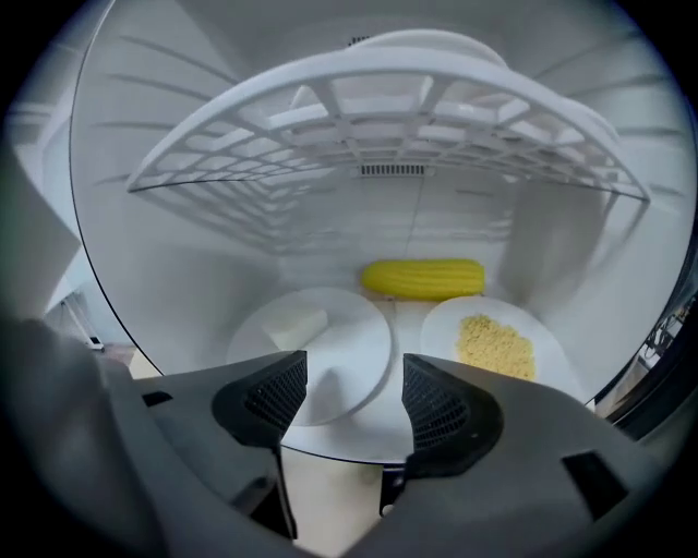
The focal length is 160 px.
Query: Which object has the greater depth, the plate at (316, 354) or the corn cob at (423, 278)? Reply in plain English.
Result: It would be the corn cob.
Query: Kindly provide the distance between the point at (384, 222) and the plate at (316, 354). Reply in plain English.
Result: My estimate is 6.7in.
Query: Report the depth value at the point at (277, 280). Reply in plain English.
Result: About 9.6in.
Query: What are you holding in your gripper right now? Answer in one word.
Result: Nothing
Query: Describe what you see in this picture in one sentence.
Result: My open gripper is facing into a white, fridge-like compartment with a rack above, a yellow corn cob at the back, a plate with a pale block on the left, and a plate of small yellowish pieces on the right.
